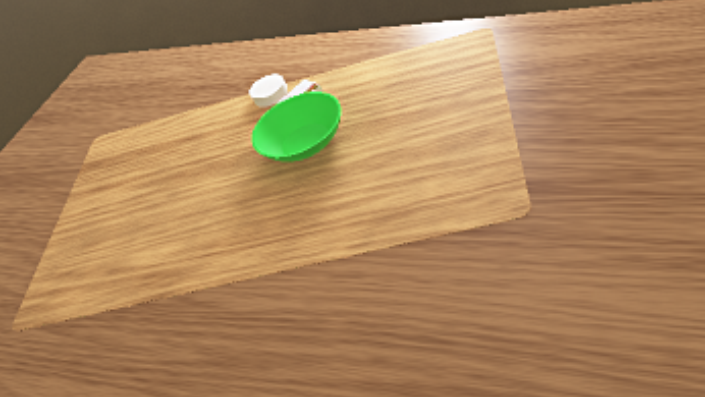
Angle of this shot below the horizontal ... 41°
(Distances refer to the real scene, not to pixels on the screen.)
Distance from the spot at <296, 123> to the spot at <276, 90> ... 8 cm
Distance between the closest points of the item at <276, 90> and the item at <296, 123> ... 6 cm
